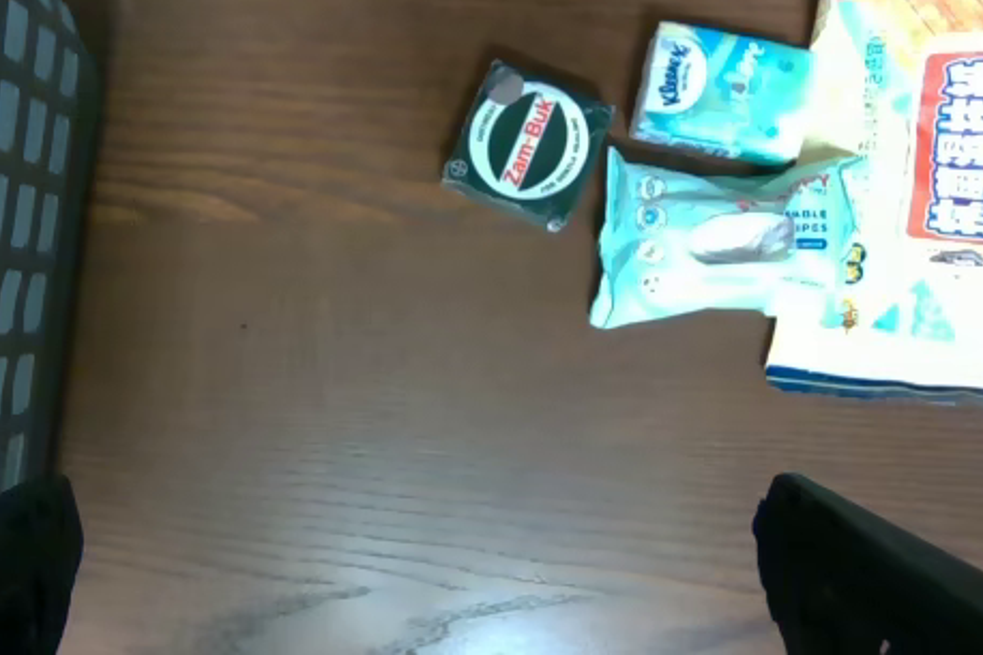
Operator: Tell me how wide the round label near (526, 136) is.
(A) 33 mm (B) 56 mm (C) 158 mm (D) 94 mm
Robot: (B)
